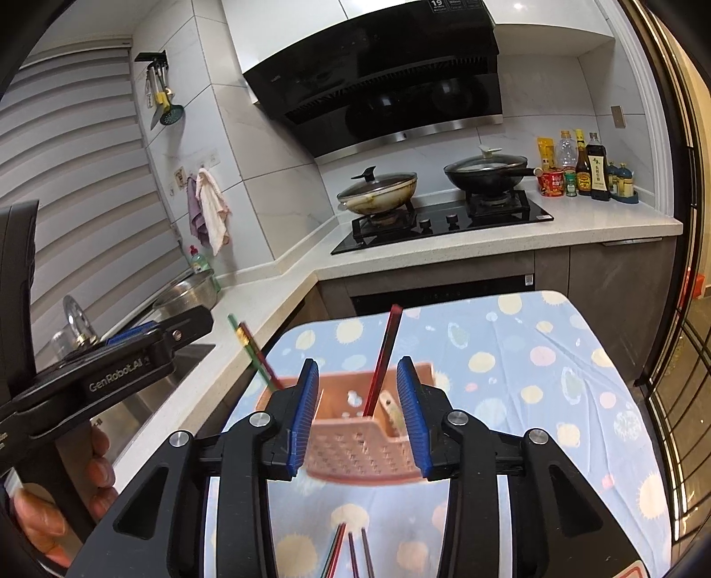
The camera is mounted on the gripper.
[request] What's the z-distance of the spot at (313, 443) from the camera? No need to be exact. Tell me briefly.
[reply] Close to 26 cm.
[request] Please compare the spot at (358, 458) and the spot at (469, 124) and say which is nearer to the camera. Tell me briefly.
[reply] The spot at (358, 458) is closest.
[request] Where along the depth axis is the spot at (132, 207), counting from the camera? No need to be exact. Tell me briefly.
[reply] Approximately 78 cm.
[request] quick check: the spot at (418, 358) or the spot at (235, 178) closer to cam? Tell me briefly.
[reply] The spot at (418, 358) is closer.
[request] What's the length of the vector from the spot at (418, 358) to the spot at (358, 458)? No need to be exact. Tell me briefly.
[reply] My estimate is 24 cm.
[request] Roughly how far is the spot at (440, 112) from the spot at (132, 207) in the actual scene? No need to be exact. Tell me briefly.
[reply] I'd say 130 cm.
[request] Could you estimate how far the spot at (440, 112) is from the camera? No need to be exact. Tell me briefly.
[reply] About 89 cm from the camera.
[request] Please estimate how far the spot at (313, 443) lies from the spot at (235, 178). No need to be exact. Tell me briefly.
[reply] Estimated: 84 cm.
